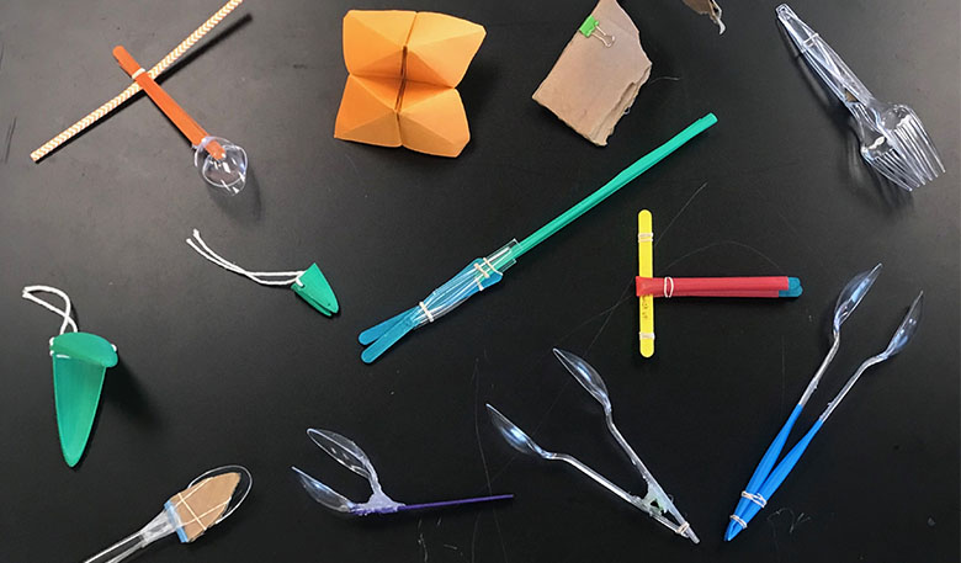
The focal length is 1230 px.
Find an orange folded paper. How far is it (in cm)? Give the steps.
Location: (405, 79)
Endpoints: (403, 145), (409, 11)
Size in pixels = √((409 − 403)² + (145 − 11)²) = 134 px
True size ≈ 10.4 cm
Distance = focal length × true size / size in pixels = 1230 × 10.4 / 134 = 95.5 cm
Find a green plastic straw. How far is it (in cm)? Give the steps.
Location: (614, 185)
Endpoints: (510, 254), (712, 116)
Size in pixels = √((712 − 510)² + (254 − 116)²) = 245 px
True size ≈ 19.2 cm
Distance = focal length × true size / size in pixels = 1230 × 19.2 / 245 = 96.4 cm
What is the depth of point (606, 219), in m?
0.975
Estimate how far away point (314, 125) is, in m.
0.982
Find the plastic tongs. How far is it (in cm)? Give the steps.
Location: (365, 471)
Endpoints: (291, 468), (510, 498)
Size in pixels = √((510 − 291)² + (498 − 468)²) = 221 px
True size ≈ 16.8 cm
Distance = focal length × true size / size in pixels = 1230 × 16.8 / 221 = 93.5 cm
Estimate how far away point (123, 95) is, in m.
0.983
